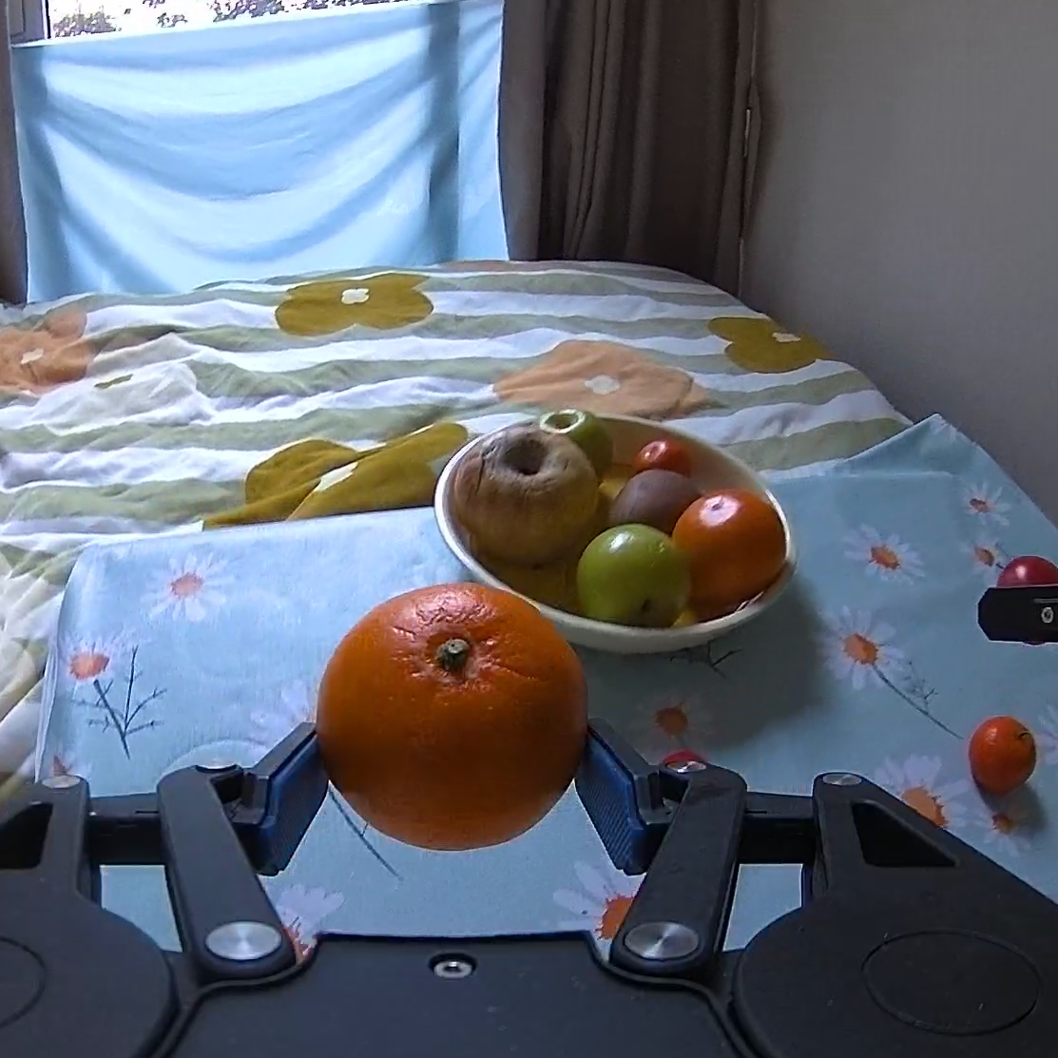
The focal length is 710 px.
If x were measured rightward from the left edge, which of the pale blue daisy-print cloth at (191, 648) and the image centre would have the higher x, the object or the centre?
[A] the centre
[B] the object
A
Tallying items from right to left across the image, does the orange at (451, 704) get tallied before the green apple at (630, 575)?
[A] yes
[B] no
B
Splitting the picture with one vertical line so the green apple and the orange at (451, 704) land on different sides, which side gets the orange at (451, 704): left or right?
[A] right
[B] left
B
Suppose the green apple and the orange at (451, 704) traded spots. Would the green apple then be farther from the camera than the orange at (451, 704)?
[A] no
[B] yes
A
